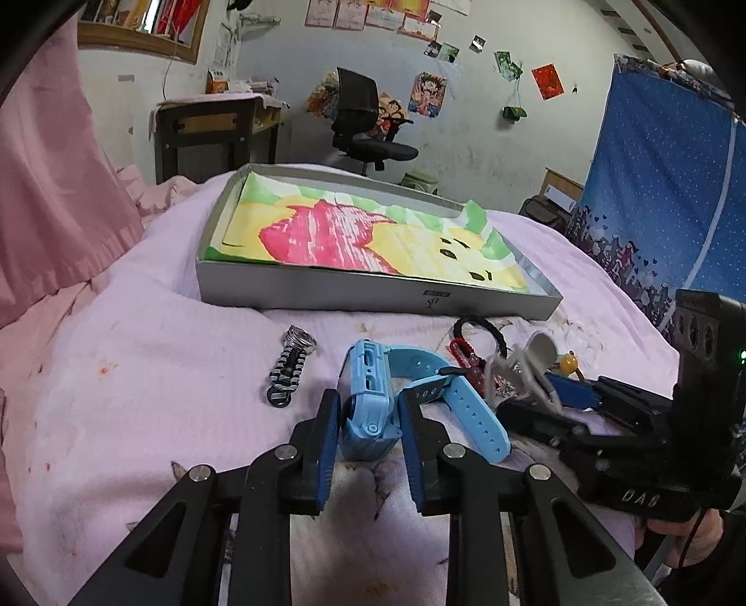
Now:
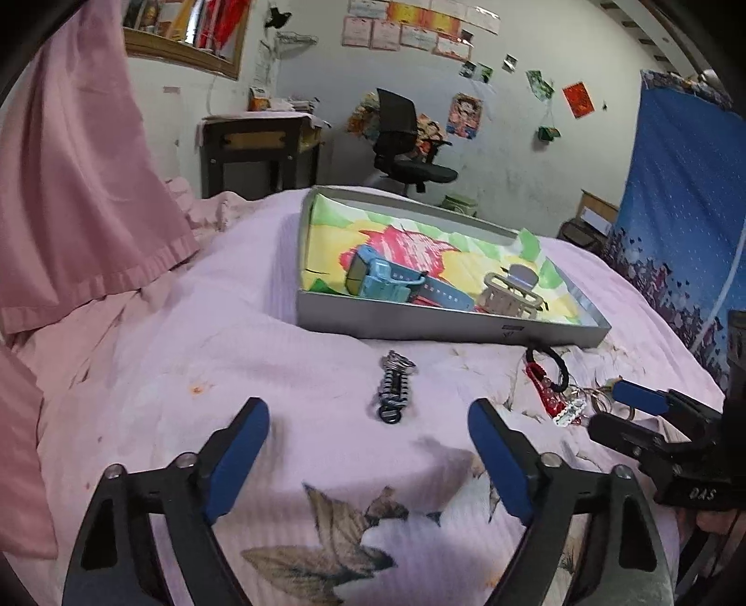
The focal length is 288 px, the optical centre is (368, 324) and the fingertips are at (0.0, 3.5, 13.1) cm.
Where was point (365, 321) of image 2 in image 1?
[269, 291]
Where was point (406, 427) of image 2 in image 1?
[295, 411]
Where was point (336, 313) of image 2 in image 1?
[237, 283]
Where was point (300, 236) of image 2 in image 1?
[218, 211]
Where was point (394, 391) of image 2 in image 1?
[286, 372]
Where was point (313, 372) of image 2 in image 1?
[206, 350]
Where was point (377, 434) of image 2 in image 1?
[260, 418]
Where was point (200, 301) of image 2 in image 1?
[119, 285]
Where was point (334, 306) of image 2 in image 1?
[234, 276]
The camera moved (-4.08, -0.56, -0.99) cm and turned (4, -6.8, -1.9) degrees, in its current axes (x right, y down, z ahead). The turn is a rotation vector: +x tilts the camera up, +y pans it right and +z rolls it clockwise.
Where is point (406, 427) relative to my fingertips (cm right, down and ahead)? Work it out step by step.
Same point in image 1: (295, 411)
Lens distortion: too large to triangulate
Estimated depth ≈ 12.4 cm
Right of the camera ≈ 1.7 cm
Down from the camera ≈ 4.7 cm
Offset = (right, down, depth) - fingertips = (1.7, 4.7, 12.4) - (0.0, 3.5, 13.1) = (1.7, 1.2, -0.7) cm
Would the fingertips close on that exact spot? yes
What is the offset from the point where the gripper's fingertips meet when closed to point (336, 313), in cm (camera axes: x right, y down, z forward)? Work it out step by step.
Same point in image 1: (237, 283)
Lens distortion: too large to triangulate
Estimated depth ≈ 18.0 cm
Right of the camera = (x - centre x) · depth / focal length = (336 - 368) · 18.0 / 288 = -2.0 cm
Down from the camera = (y - centre y) · depth / focal length = (313 - 324) · 18.0 / 288 = -0.7 cm
Offset = (right, down, depth) - fingertips = (-2.0, -0.7, 18.0) - (0.0, 3.5, 13.1) = (-2.0, -4.2, 4.9) cm
Would the fingertips close on that exact spot? no
